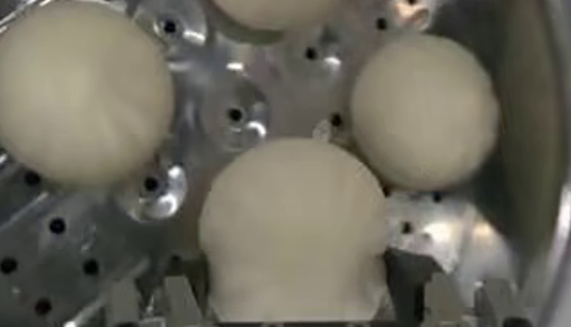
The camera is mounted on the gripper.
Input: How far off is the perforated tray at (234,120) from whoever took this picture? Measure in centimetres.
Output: roughly 28.4 cm
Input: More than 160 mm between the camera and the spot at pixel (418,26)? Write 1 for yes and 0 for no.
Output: 1
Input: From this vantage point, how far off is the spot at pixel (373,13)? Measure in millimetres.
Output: roughly 309 mm
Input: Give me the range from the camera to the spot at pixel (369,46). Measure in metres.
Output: roughly 0.307 m
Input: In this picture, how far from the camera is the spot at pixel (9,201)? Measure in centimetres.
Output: roughly 24.7 cm
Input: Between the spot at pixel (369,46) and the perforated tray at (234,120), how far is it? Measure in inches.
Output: roughly 3.2 in
